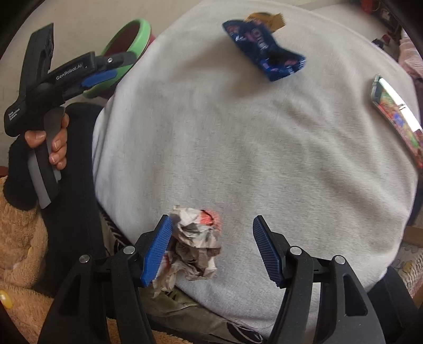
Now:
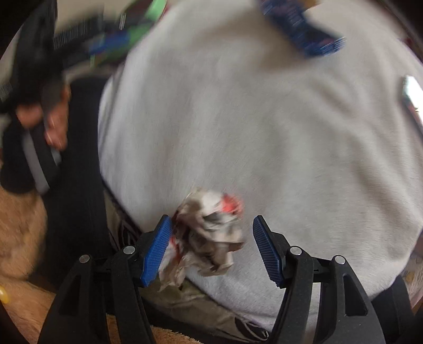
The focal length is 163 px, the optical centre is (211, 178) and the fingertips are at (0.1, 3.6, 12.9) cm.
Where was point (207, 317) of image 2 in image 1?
[200, 324]
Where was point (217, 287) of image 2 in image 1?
[206, 294]
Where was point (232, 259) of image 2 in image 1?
[215, 265]
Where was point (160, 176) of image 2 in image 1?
[149, 200]
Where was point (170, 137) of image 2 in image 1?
[156, 164]
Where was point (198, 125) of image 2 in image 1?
[179, 152]
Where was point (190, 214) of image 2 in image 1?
[173, 227]
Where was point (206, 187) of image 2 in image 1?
[188, 206]
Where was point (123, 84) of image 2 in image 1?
[114, 114]
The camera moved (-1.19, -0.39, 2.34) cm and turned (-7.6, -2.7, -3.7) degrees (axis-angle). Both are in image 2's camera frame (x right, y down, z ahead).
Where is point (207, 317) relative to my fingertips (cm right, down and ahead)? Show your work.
In image 1: (200, 324)
Lens distortion: too large to triangulate
Estimated depth ≈ 14.1 cm
Right of the camera ≈ -0.6 cm
Down from the camera ≈ 16.6 cm
From the fingertips = (right, down, depth) − fingertips = (-0.6, 16.6, 14.1) − (0.1, 3.6, 12.9) = (-0.7, 13.0, 1.2) cm
Would closing now pinch that exact spot? no
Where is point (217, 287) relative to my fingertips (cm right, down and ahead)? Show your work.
In image 1: (206, 294)
Lens distortion: too large to triangulate
Estimated depth ≈ 14.5 cm
Right of the camera ≈ 0.6 cm
Down from the camera ≈ 11.6 cm
From the fingertips = (right, down, depth) − fingertips = (0.6, 11.6, 14.5) − (0.1, 3.6, 12.9) = (0.5, 8.0, 1.6) cm
Would closing now pinch that exact spot? no
